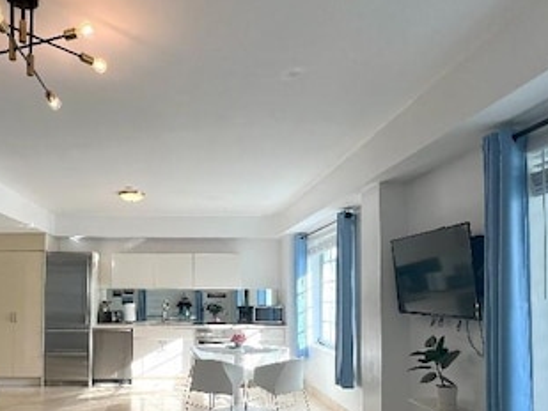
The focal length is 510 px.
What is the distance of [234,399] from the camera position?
525cm

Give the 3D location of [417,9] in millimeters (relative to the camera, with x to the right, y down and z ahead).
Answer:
(578, -799, 2377)

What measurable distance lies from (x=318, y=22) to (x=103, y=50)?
1.04 m

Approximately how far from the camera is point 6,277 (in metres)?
6.75

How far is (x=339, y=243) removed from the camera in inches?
208

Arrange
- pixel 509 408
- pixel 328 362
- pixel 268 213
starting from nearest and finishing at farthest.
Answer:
pixel 509 408, pixel 328 362, pixel 268 213

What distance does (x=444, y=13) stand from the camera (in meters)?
2.42

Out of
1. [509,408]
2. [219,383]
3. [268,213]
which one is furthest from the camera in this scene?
[268,213]

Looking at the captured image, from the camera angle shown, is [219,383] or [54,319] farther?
[54,319]

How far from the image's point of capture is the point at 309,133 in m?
3.97

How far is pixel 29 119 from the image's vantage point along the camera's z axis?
341 cm

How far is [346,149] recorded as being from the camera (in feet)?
14.5

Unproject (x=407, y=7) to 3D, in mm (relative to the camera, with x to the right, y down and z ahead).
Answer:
(530, -801, 2354)

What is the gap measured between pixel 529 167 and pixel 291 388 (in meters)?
3.21

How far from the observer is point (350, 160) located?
4534mm

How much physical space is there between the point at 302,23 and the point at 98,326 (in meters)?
5.90

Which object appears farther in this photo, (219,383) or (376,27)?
(219,383)

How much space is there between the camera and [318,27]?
2463 mm

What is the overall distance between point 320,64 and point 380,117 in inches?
38.6

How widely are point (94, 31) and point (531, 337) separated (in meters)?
2.64

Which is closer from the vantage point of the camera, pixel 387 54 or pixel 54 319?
pixel 387 54

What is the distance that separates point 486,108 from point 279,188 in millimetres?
3290

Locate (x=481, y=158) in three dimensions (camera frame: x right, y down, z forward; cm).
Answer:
(124, -26, 338)
